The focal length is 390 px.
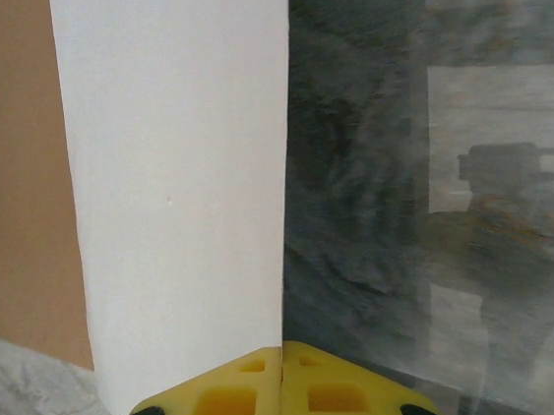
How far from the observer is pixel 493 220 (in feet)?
0.581

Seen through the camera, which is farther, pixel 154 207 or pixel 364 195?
pixel 154 207

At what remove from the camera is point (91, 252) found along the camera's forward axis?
0.976ft

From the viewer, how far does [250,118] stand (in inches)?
8.25

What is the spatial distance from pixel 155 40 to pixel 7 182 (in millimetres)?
229

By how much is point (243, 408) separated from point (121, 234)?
22.4 centimetres

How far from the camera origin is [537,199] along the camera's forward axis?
0.168 meters

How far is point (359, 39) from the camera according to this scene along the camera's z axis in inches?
7.79

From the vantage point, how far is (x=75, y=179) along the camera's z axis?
0.303 meters

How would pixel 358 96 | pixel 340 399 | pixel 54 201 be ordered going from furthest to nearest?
pixel 54 201 → pixel 358 96 → pixel 340 399

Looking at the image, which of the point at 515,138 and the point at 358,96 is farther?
the point at 358,96

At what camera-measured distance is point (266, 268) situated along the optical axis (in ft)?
0.695

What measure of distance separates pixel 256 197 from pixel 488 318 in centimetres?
13.1

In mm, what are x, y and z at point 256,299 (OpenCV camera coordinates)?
(-12, 52, 215)

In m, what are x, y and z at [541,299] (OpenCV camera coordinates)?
(0.120, 0.042, 0.171)

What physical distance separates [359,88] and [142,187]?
150mm

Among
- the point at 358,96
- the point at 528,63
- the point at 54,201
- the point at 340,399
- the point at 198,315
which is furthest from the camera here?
the point at 54,201

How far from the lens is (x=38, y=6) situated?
1.022ft

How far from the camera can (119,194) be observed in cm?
26.8

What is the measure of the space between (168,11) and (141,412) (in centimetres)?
22.8

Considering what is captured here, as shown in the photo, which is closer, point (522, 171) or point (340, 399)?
point (340, 399)

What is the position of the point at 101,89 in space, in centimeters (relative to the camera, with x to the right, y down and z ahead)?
(-12.2, -8.2, 26.8)

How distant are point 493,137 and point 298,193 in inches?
3.98
